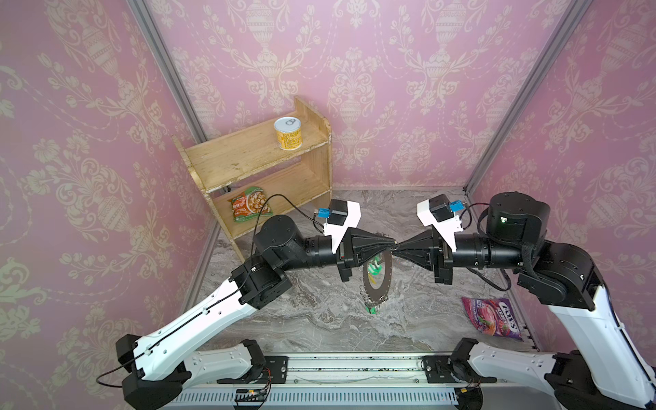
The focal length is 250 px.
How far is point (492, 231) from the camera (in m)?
0.382
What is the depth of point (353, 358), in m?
0.777
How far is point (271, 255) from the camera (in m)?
0.395
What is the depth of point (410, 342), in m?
0.796
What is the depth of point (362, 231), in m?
0.448
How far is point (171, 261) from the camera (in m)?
0.866
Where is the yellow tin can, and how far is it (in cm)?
(288, 130), 70.1 cm
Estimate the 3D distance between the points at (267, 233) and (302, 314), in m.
0.556
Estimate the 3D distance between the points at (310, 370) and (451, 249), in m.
0.601
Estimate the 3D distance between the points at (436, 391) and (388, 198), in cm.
75.3
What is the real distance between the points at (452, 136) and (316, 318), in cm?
89.0
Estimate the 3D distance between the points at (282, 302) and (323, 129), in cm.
59.5
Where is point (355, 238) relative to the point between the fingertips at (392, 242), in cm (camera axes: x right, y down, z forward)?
-6.9, -0.8, -2.0
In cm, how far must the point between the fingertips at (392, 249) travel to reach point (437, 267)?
8.3
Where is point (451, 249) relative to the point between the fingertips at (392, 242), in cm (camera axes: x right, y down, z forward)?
8.3, 0.6, -4.7
